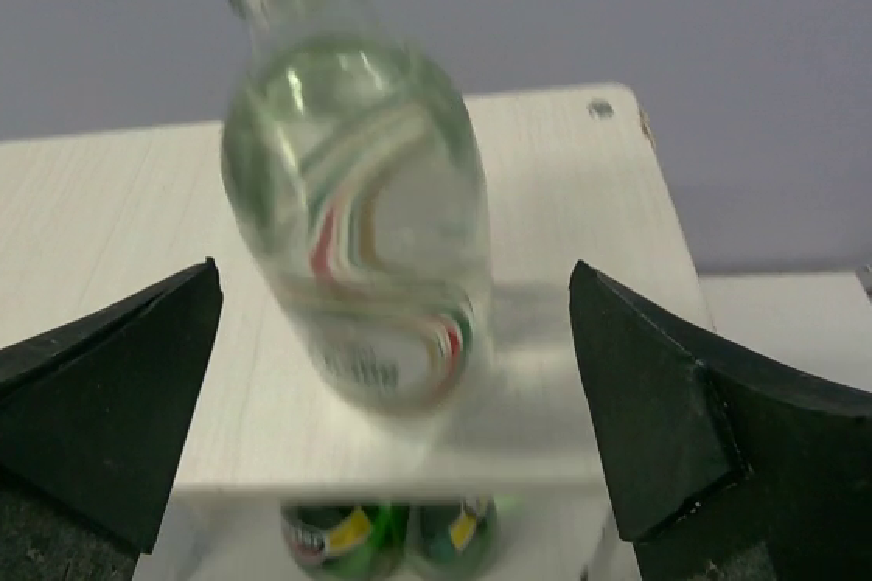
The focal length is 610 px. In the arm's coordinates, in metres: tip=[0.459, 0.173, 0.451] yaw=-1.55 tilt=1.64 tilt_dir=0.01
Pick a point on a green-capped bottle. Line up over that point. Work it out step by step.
Green-capped bottle: pixel (355, 176)
Spot straight below the gripper: (391, 280)
Offset right in the image ≈ -0.004 m
Offset up in the image ≈ 0.008 m
Image right, in the arm's axes = (cos(yaw), sin(yaw)) = (cos(-1.55), sin(-1.55)) = (0.021, -1.000)
Image up, in the arm's axes = (-sin(yaw), cos(yaw)) = (1.000, 0.021)
Move = offset right * image right + offset up * image up = -0.004 * (0.021, -1.000) + 0.008 * (1.000, 0.021) = (0.008, 0.004) m
Goal = tip + move = (0.459, 0.173) + (0.008, 0.004) = (0.467, 0.177) m
Distance to move = sqrt(0.008^2 + 0.004^2) = 0.009 m
Lined up before moving (within 0.02 m)? 0.009 < 0.02, so yes
